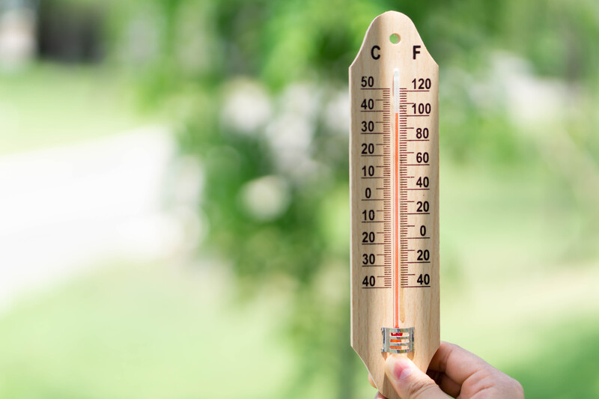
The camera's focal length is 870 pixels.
direct distance the wooden thermometer at 394,197–the surface at 430,308 = 2.4 inches
the wooden thermometer at 394,197 depth (from camera) = 17.8 inches
the surface at 430,232 camera depth = 17.9 inches
